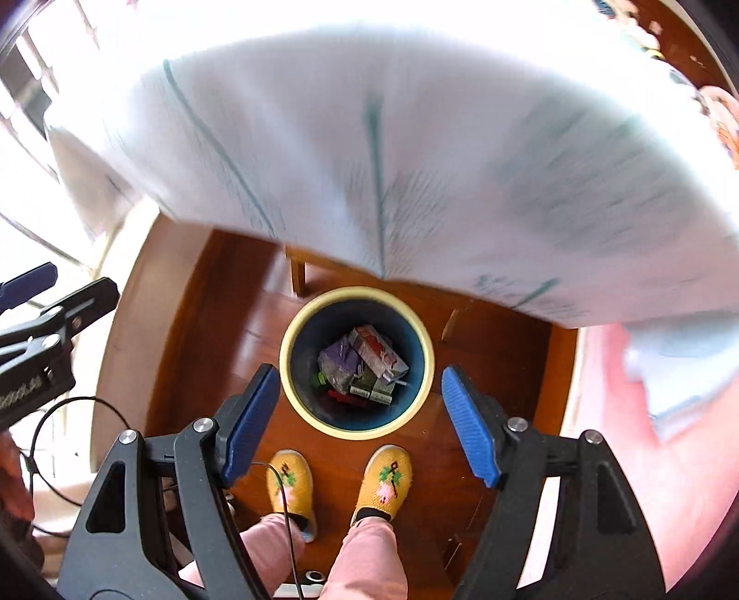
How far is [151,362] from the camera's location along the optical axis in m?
0.556

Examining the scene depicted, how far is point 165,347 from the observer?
605mm

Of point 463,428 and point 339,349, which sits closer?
point 463,428

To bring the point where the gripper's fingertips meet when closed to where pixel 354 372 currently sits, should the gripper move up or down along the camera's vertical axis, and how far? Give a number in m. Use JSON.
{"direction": "down", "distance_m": 0.126}

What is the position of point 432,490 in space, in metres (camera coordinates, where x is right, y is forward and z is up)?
(0.172, 0.547, -0.494)

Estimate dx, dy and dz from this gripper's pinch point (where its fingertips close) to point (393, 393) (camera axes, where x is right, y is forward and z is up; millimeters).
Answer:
(61, 398, -170)

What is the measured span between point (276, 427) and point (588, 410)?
0.655m

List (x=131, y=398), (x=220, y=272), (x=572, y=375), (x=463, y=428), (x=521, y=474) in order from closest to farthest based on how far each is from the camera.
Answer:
(x=521, y=474) → (x=463, y=428) → (x=572, y=375) → (x=131, y=398) → (x=220, y=272)

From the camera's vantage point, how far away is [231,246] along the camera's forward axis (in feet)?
2.540

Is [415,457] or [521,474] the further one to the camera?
[415,457]

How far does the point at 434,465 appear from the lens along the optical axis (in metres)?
0.570

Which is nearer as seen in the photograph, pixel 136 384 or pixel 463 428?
pixel 463 428

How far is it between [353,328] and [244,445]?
457 millimetres

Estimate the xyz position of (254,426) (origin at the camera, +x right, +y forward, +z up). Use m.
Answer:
(-0.036, 0.083, -0.047)

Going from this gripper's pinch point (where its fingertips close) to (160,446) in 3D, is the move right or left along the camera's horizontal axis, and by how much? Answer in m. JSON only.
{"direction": "left", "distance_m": 0.063}

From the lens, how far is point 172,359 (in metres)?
0.639

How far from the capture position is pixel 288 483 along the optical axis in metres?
0.528

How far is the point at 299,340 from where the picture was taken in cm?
45.8

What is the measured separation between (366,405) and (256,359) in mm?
313

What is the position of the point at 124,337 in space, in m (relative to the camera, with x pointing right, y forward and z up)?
(-0.515, 0.447, -0.105)

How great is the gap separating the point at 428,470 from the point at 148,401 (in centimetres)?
73.8

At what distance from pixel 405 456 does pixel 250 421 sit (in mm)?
611

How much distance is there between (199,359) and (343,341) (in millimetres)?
440

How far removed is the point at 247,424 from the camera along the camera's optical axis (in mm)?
78

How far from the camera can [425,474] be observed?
1.849ft

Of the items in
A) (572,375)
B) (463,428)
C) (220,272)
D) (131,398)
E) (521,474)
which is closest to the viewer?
(521,474)

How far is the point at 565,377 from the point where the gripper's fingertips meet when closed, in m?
0.478
